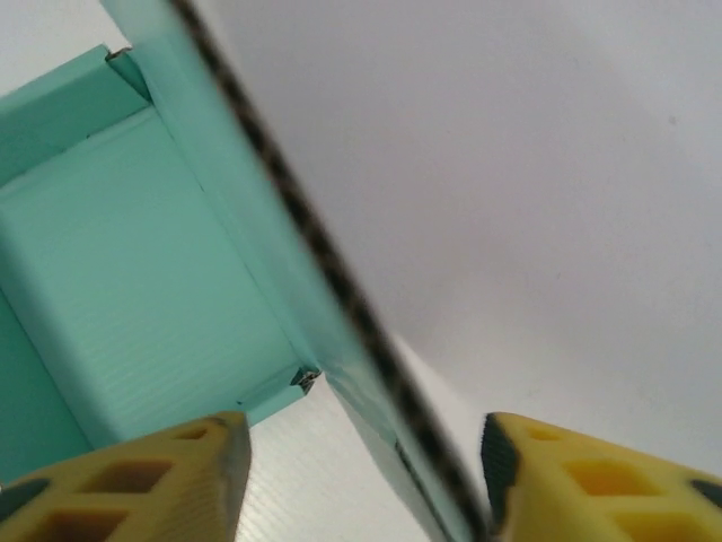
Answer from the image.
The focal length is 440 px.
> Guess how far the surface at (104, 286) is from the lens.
It's roughly 19.6 cm from the lens.
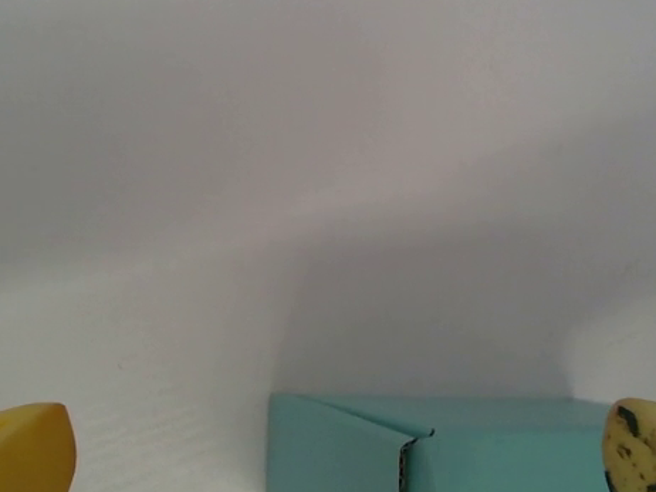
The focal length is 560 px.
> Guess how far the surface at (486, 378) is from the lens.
It's roughly 25.5 cm from the lens.
